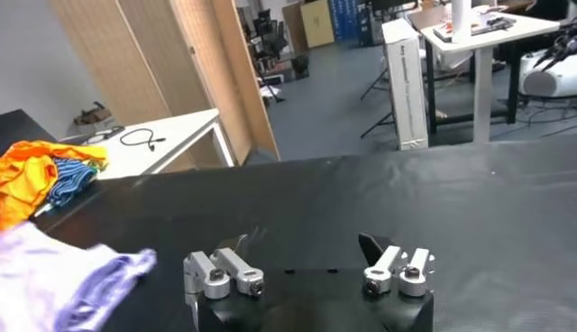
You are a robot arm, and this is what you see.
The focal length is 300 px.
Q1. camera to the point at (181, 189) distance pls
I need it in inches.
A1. 28.0in

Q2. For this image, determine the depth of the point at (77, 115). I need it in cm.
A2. 364.2cm

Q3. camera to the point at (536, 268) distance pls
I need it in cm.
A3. 31.0cm

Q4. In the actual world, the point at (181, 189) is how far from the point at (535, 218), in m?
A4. 0.664m

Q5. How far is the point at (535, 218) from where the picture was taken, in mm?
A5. 363mm

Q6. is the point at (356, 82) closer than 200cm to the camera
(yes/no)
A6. no

